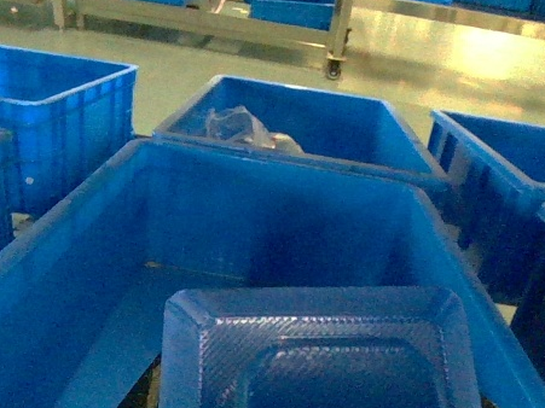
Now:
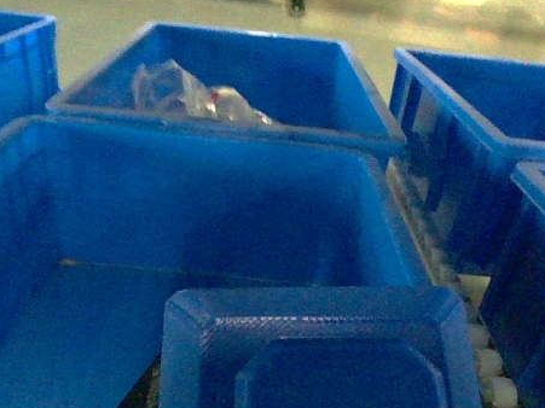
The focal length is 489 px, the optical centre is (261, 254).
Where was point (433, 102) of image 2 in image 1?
[466, 153]
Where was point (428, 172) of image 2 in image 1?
[460, 217]
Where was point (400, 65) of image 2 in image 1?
[436, 123]
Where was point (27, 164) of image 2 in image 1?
[137, 176]
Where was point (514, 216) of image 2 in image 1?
[540, 248]
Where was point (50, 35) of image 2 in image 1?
[131, 81]
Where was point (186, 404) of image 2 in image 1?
on the gripper
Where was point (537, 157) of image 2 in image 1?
out of view
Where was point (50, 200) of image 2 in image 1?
[145, 210]
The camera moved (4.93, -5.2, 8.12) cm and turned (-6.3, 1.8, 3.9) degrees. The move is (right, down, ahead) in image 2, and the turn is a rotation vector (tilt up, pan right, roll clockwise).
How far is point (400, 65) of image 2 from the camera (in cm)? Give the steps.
Same point in image 1: (436, 123)
Lens distortion: small
Corrected for the turn = (436, 123) rotated by (6.3, -1.8, -3.9) degrees = (414, 54)
Disparity in x = 414 − 400 = 14 px
Pixels from centre = 414 − 261 = 153 px
Depth = (focal length × move right − pixels from centre × move ahead) / disparity = (489 × 4.93 − 153 × 8.12) / 14 = (2410.77 − 1242.36) / 14 = 1168.41 / 14 = 83.5 cm
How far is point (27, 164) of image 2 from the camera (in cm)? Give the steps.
Same point in image 1: (137, 176)
Lens distortion: small
Corrected for the turn = (137, 176) rotated by (6.3, -1.8, -3.9) degrees = (110, 128)
Disparity in x = 110 − 27 = 83 px
Pixels from centre = 110 − 261 = -151 px
Depth = (focal length × move right − pixels from centre × move ahead) / disparity = (489 × 4.93 − (-151) × 8.12) / 83 = (2410.77 − (-1226.12)) / 83 = 3636.89 / 83 = 43.8 cm
